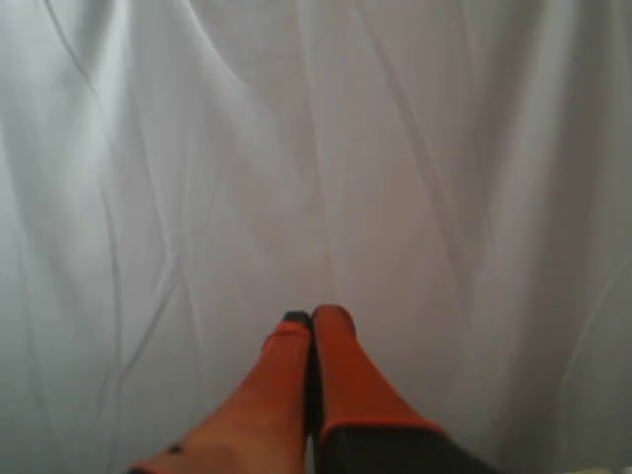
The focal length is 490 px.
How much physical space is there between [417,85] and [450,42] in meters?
0.08

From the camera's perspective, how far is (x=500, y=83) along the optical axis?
775 millimetres

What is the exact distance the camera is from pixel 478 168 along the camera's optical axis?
2.591ft

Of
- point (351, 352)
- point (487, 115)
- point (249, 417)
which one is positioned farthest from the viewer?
point (487, 115)

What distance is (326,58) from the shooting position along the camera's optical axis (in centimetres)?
79.4

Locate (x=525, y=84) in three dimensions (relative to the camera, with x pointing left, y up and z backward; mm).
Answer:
(-334, 210, -777)

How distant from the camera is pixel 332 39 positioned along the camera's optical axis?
31.11 inches

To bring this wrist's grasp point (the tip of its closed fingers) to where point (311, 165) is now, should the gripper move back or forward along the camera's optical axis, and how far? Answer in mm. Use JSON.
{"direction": "forward", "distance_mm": 690}

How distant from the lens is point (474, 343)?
2.681ft

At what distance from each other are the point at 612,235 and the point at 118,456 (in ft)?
3.02

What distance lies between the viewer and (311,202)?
2.673 ft

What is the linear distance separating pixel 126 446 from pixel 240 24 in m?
0.76

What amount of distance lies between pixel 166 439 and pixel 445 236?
1.972ft

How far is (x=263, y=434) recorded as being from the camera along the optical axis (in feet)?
0.22

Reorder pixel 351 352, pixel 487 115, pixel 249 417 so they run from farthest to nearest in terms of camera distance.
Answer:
pixel 487 115 > pixel 351 352 > pixel 249 417

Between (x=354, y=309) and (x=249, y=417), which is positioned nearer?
(x=249, y=417)

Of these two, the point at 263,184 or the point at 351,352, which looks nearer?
the point at 351,352

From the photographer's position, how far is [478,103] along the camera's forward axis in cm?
78.0

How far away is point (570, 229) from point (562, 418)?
12.54 inches

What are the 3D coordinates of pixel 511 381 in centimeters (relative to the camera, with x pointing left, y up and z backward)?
(-32.8, -27.6, -82.1)

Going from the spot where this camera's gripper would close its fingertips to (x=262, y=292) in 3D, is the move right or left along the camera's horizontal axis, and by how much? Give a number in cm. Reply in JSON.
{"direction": "left", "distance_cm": 9.0}

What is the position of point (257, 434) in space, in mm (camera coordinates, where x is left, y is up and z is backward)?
(8, -30, -67)

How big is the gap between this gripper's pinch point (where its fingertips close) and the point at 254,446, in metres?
0.06

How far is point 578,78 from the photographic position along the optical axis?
0.76 metres

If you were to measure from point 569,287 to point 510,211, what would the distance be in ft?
0.52

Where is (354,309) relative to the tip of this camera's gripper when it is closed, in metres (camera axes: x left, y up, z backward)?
(-0.067, -0.125, -0.704)
